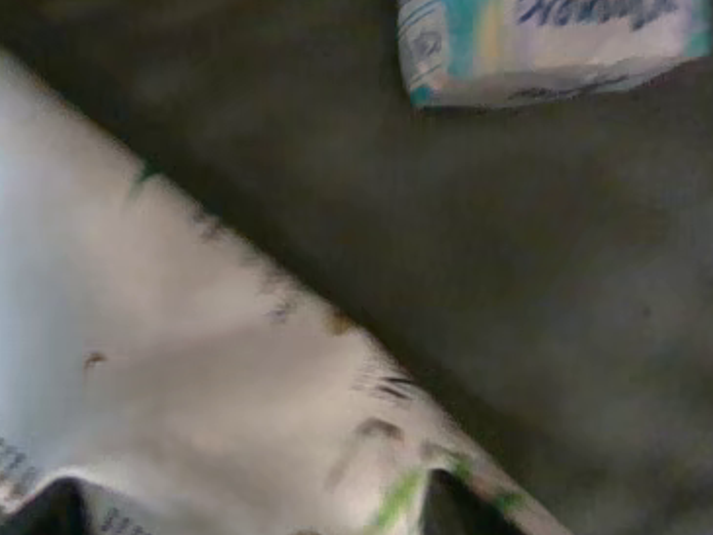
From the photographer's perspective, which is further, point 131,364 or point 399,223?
point 399,223

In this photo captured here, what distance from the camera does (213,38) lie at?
4.87 inches

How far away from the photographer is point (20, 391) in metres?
0.09

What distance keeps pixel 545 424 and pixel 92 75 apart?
0.395ft

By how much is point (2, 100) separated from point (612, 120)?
124mm

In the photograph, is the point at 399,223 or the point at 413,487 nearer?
the point at 413,487

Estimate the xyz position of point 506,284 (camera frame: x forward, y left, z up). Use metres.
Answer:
(0.143, -0.032, -0.004)

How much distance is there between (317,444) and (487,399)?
54 mm

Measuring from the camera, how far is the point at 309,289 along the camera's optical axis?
5.17 inches

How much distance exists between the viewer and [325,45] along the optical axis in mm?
130

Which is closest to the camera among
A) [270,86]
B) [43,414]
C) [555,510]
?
[43,414]

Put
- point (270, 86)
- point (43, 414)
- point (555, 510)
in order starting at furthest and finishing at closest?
point (555, 510) → point (270, 86) → point (43, 414)

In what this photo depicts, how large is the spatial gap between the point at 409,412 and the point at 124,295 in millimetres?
51

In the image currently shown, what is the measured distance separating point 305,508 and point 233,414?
0.02 metres

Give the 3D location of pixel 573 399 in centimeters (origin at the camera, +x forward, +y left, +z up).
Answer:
(14.8, -4.7, -2.9)

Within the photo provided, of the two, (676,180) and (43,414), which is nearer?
(43,414)

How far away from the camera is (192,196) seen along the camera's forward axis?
0.406 feet

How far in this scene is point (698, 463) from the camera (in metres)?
0.16

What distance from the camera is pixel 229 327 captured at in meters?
0.10

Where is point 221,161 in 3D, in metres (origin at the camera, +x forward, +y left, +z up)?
(0.125, 0.027, 0.021)

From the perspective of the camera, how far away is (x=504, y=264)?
0.14 metres

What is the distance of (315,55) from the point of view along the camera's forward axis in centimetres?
12.9
